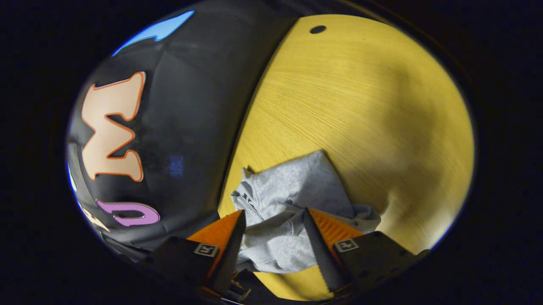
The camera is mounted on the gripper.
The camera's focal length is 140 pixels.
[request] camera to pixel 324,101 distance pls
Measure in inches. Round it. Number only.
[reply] 9
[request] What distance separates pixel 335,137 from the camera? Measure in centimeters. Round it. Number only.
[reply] 21
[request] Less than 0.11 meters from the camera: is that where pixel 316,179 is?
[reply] no
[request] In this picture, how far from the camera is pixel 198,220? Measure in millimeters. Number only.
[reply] 509
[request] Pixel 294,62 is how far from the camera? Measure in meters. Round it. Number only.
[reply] 0.27
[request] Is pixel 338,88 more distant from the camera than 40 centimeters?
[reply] no
